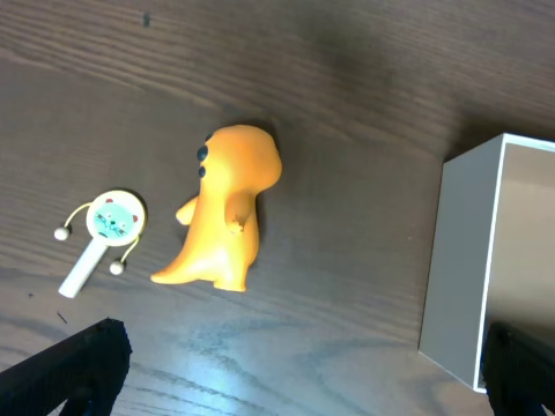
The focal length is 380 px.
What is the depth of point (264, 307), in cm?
34.7
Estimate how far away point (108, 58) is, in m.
0.361
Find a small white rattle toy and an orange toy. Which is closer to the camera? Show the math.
Small white rattle toy: at (116, 214), depth ~ 33.7 cm
Orange toy: at (236, 155), depth ~ 29.9 cm
Depths: 29.9 < 33.7
Answer: orange toy
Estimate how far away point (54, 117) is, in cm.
35.0
